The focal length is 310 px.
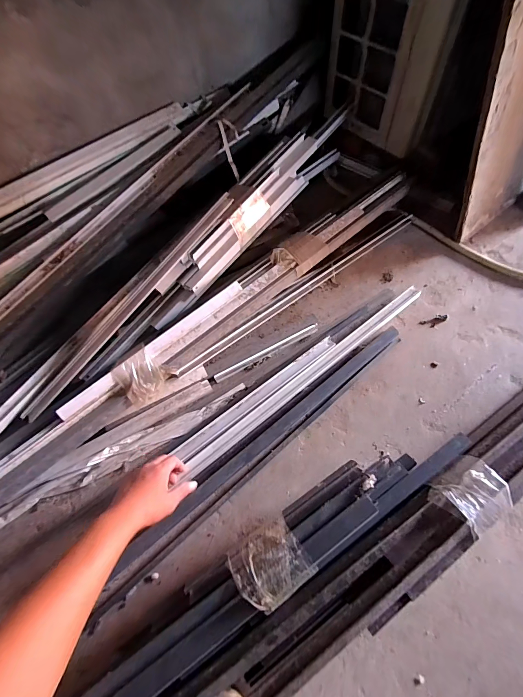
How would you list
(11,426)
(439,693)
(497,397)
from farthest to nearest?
(497,397)
(11,426)
(439,693)

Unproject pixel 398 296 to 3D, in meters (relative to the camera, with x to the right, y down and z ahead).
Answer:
(0.341, -0.129, 0.776)

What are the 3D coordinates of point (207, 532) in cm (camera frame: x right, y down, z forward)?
(-9.9, 33.6, 57.0)

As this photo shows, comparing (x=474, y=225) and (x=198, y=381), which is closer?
(x=198, y=381)

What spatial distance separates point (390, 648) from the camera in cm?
48.3

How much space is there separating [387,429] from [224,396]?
0.348 metres

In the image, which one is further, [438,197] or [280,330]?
[438,197]

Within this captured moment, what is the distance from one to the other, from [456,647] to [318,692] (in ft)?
0.720

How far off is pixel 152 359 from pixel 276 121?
2.598ft

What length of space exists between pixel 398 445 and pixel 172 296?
57.7cm

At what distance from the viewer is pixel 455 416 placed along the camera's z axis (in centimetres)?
64.8

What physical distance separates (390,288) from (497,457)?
1.449ft

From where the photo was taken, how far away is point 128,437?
0.652 meters

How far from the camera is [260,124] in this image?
88.0 cm

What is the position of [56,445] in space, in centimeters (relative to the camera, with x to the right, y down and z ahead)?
(-37.4, 17.7, 57.0)

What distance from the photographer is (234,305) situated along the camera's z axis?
0.684 meters

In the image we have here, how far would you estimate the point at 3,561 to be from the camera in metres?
0.586

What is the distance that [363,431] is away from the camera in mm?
642

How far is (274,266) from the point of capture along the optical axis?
72.5 cm

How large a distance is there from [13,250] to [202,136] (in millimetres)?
508

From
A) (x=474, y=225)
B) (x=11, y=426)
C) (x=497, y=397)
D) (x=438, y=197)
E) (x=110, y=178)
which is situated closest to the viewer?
(x=11, y=426)

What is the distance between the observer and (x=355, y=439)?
63.4 centimetres
